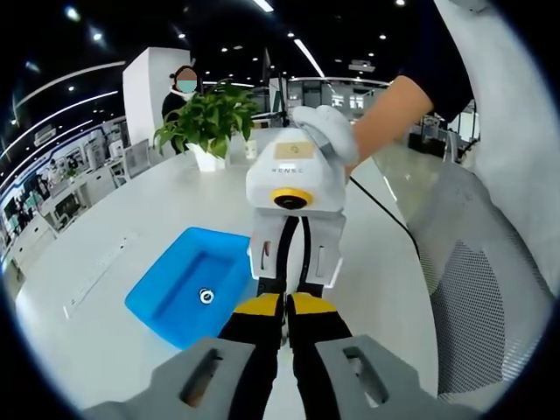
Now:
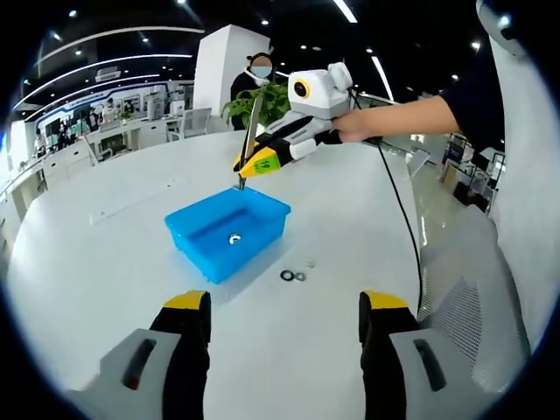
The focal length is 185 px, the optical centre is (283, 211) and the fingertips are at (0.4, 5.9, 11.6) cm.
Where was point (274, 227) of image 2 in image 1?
[241, 267]
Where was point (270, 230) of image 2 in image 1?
[239, 273]
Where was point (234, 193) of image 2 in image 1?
[186, 239]
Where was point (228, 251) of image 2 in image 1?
[204, 315]
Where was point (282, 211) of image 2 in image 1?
[242, 245]
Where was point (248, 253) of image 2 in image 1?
[226, 312]
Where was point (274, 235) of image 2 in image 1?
[245, 278]
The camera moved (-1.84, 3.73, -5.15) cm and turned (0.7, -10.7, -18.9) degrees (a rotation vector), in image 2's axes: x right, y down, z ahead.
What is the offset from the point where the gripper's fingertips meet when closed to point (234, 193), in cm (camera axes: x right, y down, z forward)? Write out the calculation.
In image 1: (186, 239)
Lens distortion: significant, but it mostly cancels in the depth
Corrected for the turn = (186, 239) rotated by (-0.7, 10.7, 18.9) degrees = (222, 214)
Parallax in y = 214 − 193 = 21 px
Pixels from centre = 214 − 211 = 3 px
Depth = (focal length × move down − pixels from centre × move ahead) / parallax = (185 × 3.73 − 3 × (-5.15)) / 21 = (690.05 − (-15.45)) / 21 = 705.5 / 21 = 33.6 cm
Right of the camera = (x − centre x) × depth / focal length = (234 − 283) × 33.6 / 185 = -8.9 cm
Down from the camera = (y − centre y) × depth / focal length = (193 − 211) × 33.6 / 185 = -3.3 cm
From the fingertips = (right, down, depth) − fingertips = (-8.9, -3.3, 33.6) − (0.4, 5.9, 11.6) = (-9.3, -9.2, 22.0) cm
Between the fingers? no
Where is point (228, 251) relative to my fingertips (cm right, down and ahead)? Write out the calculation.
In image 1: (204, 315)
Lens distortion: too large to triangulate
Depth by eye ≈ 20.6 cm
Right of the camera ≈ -6.4 cm
Down from the camera ≈ 4.7 cm
From the fingertips = (right, down, depth) − fingertips = (-6.4, 4.7, 20.6) − (0.4, 5.9, 11.6) = (-6.8, -1.2, 9.0) cm
Between the fingers? no
